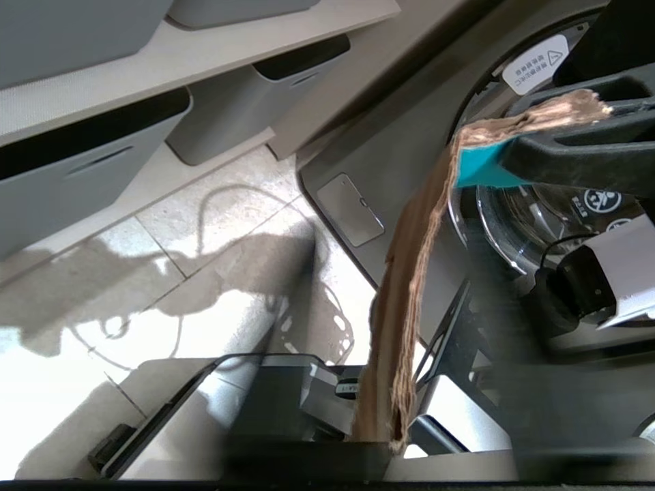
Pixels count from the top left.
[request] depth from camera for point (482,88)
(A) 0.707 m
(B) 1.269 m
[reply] (A) 0.707 m
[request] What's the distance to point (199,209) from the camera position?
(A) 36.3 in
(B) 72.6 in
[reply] (A) 36.3 in
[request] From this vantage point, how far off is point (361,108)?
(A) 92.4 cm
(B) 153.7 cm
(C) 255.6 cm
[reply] (A) 92.4 cm
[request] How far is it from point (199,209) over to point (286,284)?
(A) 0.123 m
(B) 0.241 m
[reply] (B) 0.241 m
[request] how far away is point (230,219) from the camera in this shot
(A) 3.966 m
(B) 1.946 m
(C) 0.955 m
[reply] (C) 0.955 m
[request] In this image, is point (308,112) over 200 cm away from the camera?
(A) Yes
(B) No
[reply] (B) No
